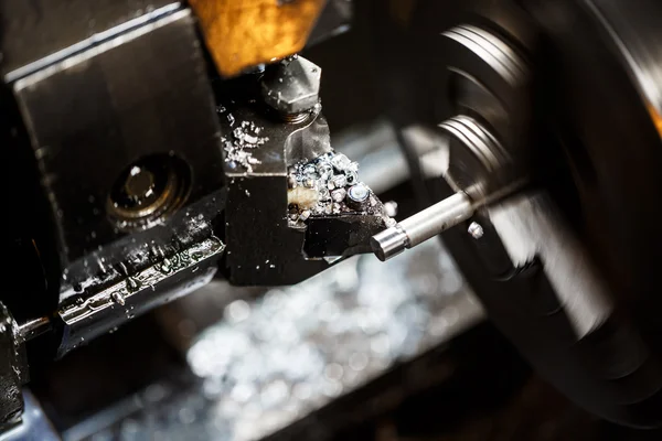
[request] Tell me how far it is between the shiny metal rod near (424, 225) and the hex bolt near (291, 87). [millimeters]
[reply] 73
[request] Confirm or deny: the hex bolt near (291, 87) is wider than 9 millimeters. Return a boolean.
[reply] True
[request] Could you estimate how far the shiny metal rod near (424, 225) is from the camera in millimeters?
[reply] 437
[request] How broad is the shiny metal rod near (424, 225) in millimeters?
[reply] 10
